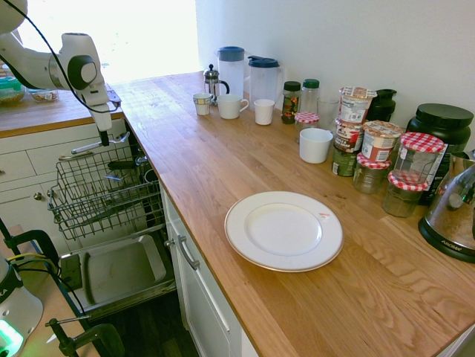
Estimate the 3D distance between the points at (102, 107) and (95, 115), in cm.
3.1
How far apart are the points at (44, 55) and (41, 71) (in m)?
0.044
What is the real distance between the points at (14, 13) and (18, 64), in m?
0.209
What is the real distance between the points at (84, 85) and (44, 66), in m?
0.095
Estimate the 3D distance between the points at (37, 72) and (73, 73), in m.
0.088
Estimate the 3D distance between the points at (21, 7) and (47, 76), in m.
0.207
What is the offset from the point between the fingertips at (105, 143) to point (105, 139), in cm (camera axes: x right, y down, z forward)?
0.9, -1.0, -2.0
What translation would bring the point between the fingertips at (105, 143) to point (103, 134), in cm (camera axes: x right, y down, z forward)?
1.0, -2.5, -3.8
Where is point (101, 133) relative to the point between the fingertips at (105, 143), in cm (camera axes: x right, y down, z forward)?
0.5, -2.7, -4.4
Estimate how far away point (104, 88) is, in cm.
86.0
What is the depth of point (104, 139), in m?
0.973
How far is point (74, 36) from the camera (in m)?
0.760
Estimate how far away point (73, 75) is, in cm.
72.9
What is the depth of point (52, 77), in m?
0.727
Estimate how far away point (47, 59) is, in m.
0.720
